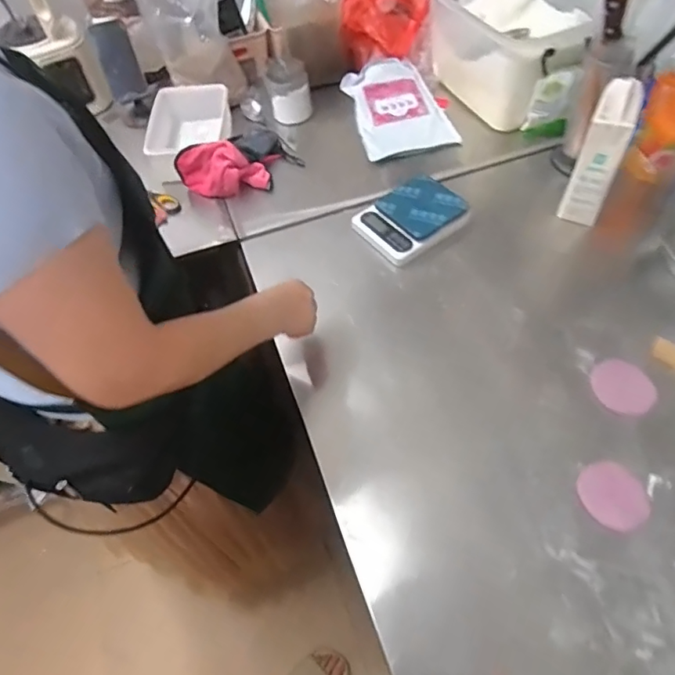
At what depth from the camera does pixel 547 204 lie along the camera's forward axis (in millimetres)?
1027

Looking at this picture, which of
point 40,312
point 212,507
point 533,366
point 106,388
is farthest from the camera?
point 212,507

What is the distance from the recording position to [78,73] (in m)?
1.101

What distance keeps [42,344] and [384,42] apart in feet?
3.217

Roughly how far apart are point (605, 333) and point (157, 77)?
1.089 metres

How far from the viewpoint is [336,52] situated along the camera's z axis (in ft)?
3.614

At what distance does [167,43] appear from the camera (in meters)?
1.060

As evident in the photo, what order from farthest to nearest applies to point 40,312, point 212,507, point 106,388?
1. point 212,507
2. point 106,388
3. point 40,312

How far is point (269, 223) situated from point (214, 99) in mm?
342

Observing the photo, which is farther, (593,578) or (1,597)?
(1,597)

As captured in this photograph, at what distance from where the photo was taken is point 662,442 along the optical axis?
2.309ft

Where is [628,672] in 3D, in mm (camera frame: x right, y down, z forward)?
(303, 349, 529)

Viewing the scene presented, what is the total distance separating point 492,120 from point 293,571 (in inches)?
43.55

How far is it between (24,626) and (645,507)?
1491 mm

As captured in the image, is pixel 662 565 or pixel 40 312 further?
pixel 662 565

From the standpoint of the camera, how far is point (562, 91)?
0.906 metres

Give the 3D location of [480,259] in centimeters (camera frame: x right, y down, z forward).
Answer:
(31.3, -17.0, 111.0)

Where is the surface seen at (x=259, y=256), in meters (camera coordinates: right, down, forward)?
(-0.139, -0.144, 0.903)

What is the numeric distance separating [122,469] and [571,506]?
55.8cm

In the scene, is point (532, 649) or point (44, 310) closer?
point (44, 310)

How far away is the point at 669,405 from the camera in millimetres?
727

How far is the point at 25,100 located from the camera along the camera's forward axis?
0.360 metres

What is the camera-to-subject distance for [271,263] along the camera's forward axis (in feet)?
2.941
